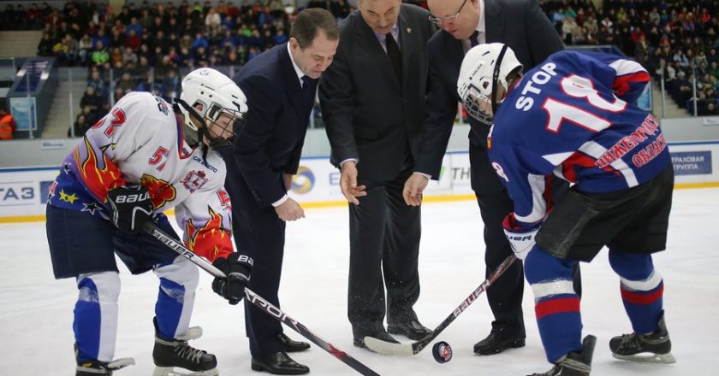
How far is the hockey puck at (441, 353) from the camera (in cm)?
262.1
